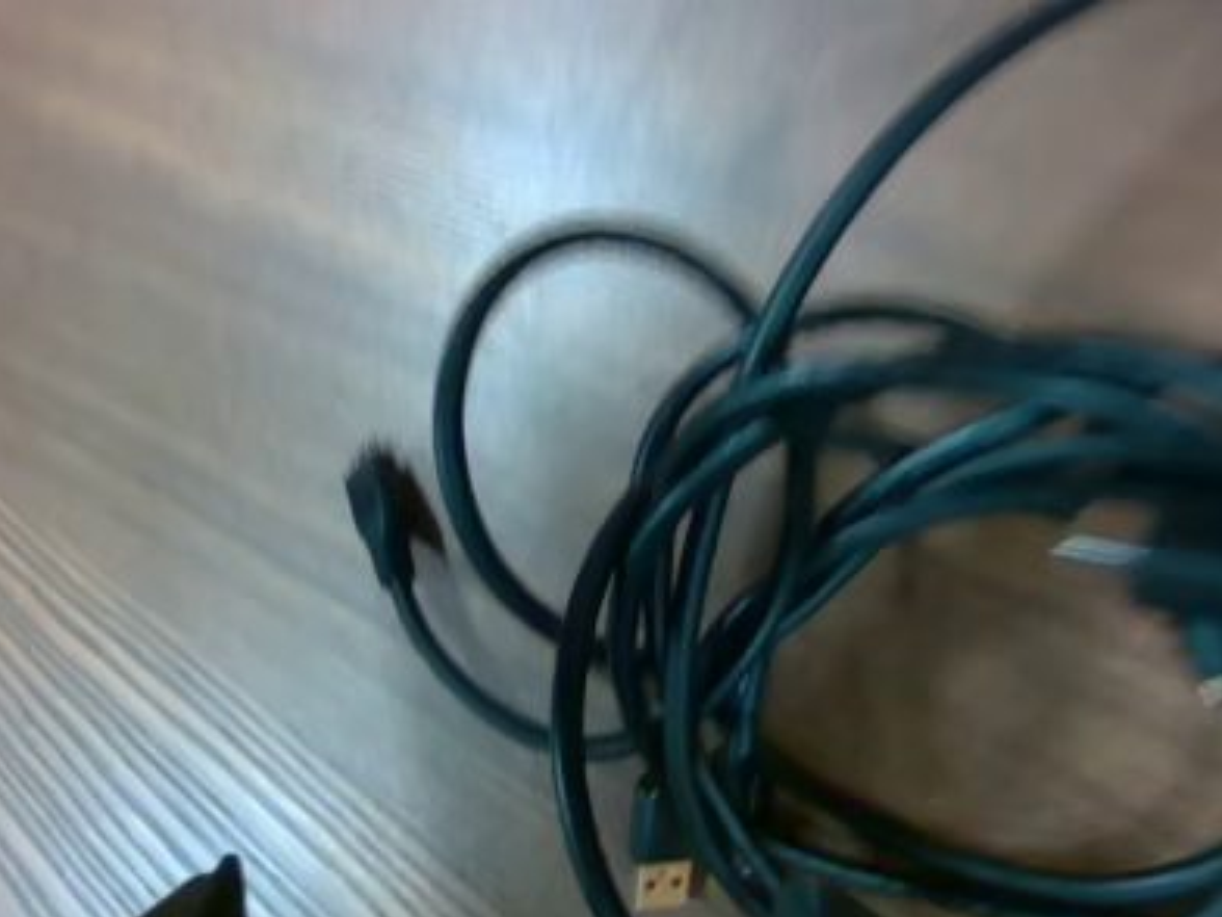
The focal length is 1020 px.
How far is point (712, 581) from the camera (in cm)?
22.5
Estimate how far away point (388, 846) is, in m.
0.26
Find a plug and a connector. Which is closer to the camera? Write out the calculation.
Plug: pixel (659, 843), depth ≈ 21.4 cm
Connector: pixel (388, 500), depth ≈ 26.4 cm
Depths: 21.4 < 26.4
Answer: plug
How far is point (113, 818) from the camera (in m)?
0.31
